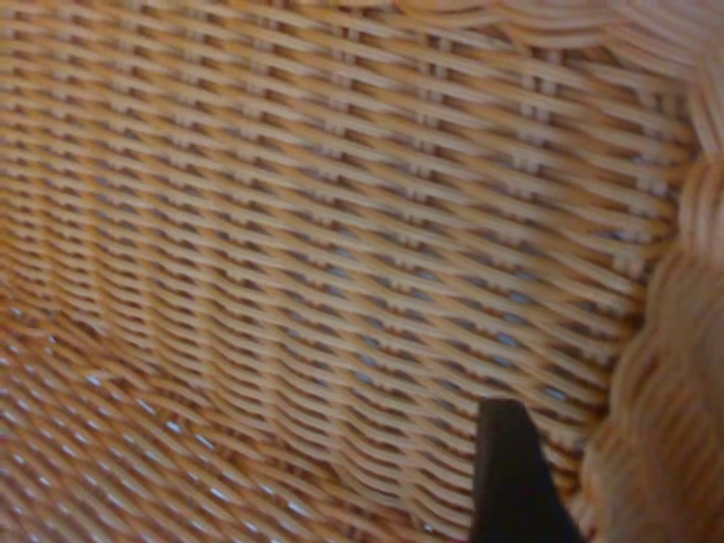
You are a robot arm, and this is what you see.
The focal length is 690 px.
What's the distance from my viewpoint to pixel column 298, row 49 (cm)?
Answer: approximately 16.9 cm
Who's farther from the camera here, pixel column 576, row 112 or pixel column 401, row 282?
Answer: pixel column 401, row 282
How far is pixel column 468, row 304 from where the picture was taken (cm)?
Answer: approximately 16.4 cm
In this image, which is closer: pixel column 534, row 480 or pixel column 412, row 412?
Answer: pixel column 534, row 480
